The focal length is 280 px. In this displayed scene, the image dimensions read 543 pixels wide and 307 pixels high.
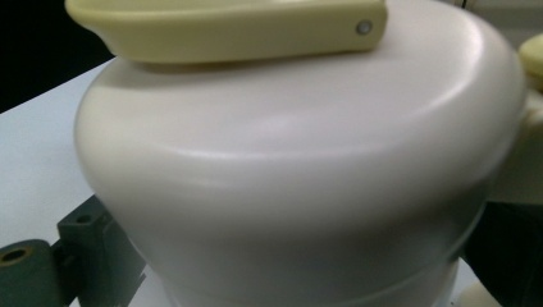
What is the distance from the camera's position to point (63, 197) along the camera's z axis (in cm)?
19.8

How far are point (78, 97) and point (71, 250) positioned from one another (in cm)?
33.1

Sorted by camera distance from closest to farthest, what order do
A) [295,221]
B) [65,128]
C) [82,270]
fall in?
[295,221], [82,270], [65,128]

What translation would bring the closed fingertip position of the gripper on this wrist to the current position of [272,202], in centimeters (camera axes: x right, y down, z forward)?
(-0.9, 0.1, -7.1)

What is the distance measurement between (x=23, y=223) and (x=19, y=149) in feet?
0.36

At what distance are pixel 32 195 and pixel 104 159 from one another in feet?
0.71

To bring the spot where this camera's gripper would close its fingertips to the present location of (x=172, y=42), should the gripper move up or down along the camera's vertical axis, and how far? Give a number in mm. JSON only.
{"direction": "up", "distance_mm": 28}

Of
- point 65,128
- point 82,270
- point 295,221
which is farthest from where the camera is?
point 65,128

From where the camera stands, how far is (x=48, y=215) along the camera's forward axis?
18.7 centimetres

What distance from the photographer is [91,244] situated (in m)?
0.06

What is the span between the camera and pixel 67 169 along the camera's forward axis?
224mm

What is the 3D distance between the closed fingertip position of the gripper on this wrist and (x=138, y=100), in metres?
0.07

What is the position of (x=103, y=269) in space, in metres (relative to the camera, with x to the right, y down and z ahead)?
(-0.040, 0.028, 0.067)

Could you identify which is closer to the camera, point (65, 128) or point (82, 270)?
point (82, 270)

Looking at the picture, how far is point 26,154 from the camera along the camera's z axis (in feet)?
0.81

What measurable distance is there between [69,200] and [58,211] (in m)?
0.01

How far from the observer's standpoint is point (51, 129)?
0.28 meters

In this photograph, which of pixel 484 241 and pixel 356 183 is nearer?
pixel 356 183

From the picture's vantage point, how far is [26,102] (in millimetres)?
334

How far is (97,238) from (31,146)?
0.874 feet

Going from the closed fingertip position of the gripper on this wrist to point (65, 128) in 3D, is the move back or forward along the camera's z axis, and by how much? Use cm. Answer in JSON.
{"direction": "forward", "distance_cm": 16.3}

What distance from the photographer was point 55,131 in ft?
0.90

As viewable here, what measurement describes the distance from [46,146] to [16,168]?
0.03 meters

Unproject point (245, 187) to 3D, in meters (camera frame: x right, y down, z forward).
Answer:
(-0.004, 0.005, 0.042)

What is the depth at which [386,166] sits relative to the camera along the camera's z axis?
42 millimetres

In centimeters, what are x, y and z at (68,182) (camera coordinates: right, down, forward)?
(-15.4, 2.2, 21.1)
